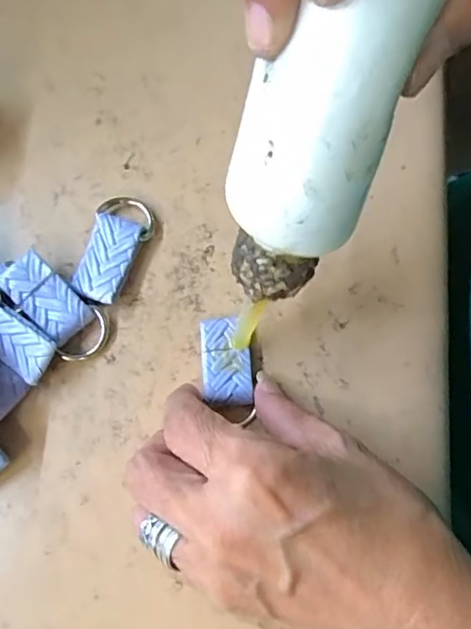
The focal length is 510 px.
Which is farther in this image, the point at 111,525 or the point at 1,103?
the point at 1,103

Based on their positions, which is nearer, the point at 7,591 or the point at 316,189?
the point at 316,189

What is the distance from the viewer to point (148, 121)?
26.0 centimetres

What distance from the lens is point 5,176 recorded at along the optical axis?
25.3 cm

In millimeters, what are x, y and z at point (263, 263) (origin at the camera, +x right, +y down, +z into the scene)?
(10, -15, 180)

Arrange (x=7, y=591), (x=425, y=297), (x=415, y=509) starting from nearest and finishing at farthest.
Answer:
(x=415, y=509)
(x=7, y=591)
(x=425, y=297)

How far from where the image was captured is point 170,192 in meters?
0.246

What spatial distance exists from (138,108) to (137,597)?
8.45 inches

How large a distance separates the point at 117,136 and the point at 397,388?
6.66 inches

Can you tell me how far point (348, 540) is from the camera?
12.8 centimetres

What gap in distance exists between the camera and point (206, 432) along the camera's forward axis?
5.94 inches

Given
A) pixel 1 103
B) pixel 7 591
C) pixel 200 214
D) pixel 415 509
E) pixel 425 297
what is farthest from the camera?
pixel 1 103

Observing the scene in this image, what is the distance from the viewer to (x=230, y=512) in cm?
13.2

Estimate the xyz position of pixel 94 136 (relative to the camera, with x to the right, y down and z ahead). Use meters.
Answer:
(-0.063, -0.077, 0.259)

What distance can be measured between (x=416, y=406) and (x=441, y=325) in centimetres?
3.7

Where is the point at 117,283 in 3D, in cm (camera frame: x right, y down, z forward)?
(-4.9, -1.0, 22.3)

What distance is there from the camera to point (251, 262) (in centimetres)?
18.1

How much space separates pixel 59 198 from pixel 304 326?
123 mm

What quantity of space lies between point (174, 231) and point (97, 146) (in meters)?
0.056

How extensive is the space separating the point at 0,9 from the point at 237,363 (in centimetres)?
21.0

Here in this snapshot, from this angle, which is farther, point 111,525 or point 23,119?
point 23,119

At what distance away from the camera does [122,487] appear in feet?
0.643

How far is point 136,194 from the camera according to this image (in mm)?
245
